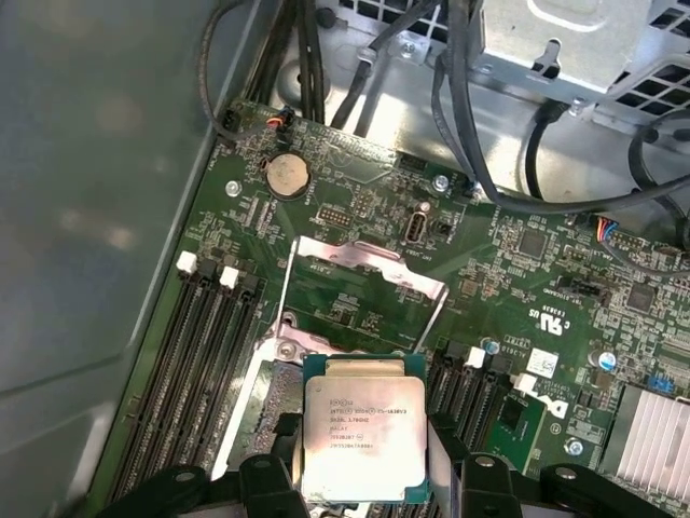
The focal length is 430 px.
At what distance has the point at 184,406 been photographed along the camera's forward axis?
7.92 inches

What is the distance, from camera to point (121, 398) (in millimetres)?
206

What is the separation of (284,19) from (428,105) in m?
0.090

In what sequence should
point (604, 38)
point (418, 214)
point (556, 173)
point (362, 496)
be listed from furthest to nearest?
point (556, 173), point (418, 214), point (362, 496), point (604, 38)

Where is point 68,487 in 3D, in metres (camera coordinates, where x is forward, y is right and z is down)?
(0.193, -0.125, 0.102)

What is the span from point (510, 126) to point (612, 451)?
0.545 ft

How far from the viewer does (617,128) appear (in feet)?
0.740

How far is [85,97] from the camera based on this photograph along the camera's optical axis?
11.8cm

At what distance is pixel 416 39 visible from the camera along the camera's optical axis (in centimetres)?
22.1

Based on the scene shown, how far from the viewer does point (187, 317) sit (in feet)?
0.675

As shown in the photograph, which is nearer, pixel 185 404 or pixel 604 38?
pixel 604 38

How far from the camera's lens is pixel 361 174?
0.209 m

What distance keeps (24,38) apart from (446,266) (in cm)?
17.3

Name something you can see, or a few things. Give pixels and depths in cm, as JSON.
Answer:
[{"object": "white sticker", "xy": [544, 362], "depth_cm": 20.4}, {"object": "cpu cover", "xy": [367, 260], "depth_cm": 20.6}, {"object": "motherboard", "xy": [485, 260], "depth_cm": 20.7}]

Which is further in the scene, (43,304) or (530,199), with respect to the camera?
(530,199)

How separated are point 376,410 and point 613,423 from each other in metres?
0.131

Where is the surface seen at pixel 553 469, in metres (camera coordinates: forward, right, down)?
(0.106, 0.053, 0.052)

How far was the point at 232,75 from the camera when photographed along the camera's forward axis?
0.205m
